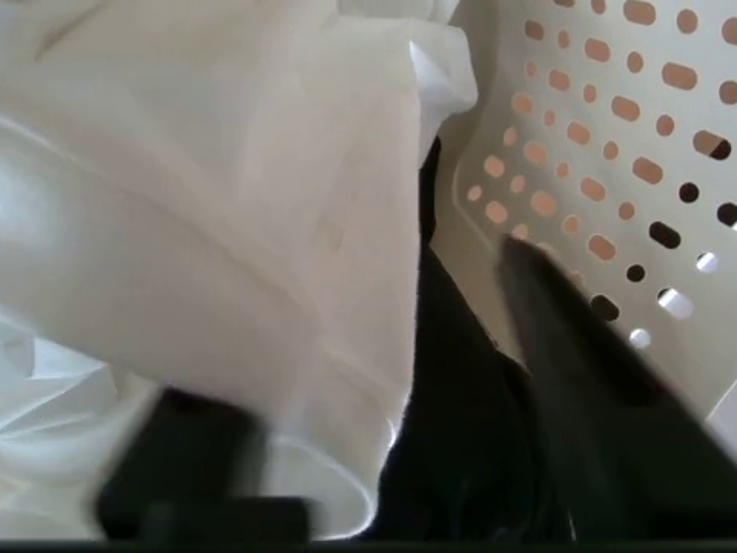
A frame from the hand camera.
For point [662, 268] versus point [505, 215], the deeper object is point [505, 215].
Seen from the camera, point [713, 145] lies at a depth of thirty centimetres.
The distance from the camera to point [664, 63] is thirty-one centimetres.
Looking through the camera, point [707, 100] is about thirty centimetres away.
The depth of point [484, 151] is forty-eight centimetres.
The segment joining point [505, 215] and point [713, 145] has a length of eighteen centimetres.
From the viewpoint of this photo, point [452, 108] is forty-two centimetres away.
